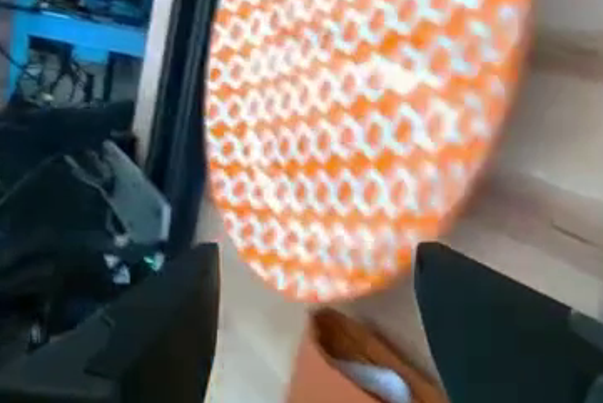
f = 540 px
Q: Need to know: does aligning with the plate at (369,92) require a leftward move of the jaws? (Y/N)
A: N
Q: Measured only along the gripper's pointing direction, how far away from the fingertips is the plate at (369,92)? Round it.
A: 13 centimeters
